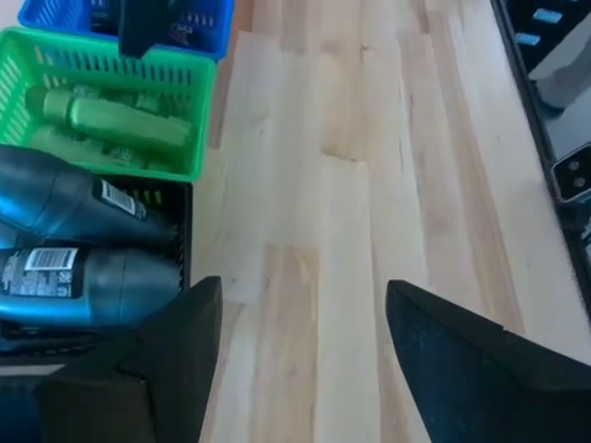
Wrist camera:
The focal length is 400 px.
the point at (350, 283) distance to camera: 13.4 inches
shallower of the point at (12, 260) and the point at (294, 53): The point at (12, 260)
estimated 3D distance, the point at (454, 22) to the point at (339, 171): 15.5 inches
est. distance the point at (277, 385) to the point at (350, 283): 4.1 inches
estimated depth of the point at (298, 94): 17.5 inches
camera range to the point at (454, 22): 24.6 inches
